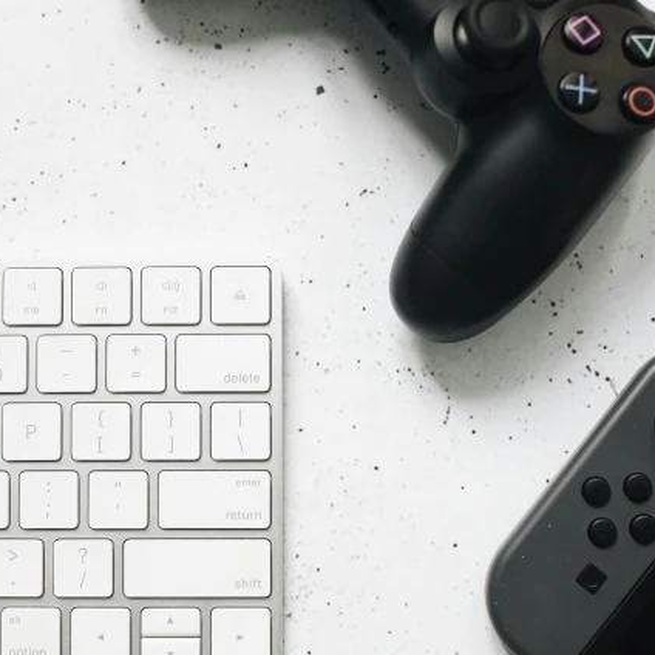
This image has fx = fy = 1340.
The real-world length of the white keyboard key near x=196, y=569 comes to approximately 0.04 m.
The distance of the white keyboard key near x=196, y=569 from the gray joy-con near x=623, y=498 is about 0.12 m.
The white keyboard key near x=196, y=569 appears at a camera distance of 0.36 m.
